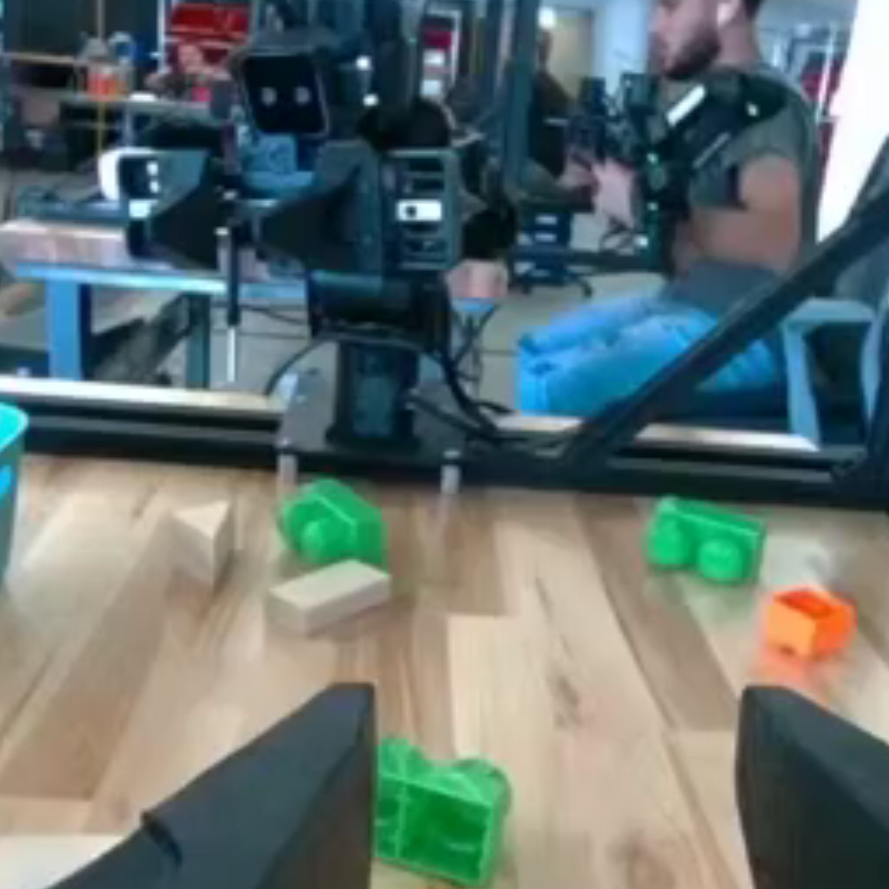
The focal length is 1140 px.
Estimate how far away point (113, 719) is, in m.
0.457
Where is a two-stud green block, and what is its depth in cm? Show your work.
Location: (701, 537)
Opposite edges: (648, 527), (760, 555)
Size in the image = sqrt((760 - 648)^2 + (555 - 527)^2) = 115 px
Real size: about 6.5 cm
Depth = focal length * real size / size in the image = 1140 * 6.5 / 115 = 64.4 cm
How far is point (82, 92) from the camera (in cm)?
420.6
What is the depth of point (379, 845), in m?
0.390
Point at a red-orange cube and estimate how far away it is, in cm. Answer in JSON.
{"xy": [810, 621], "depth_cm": 55.6}
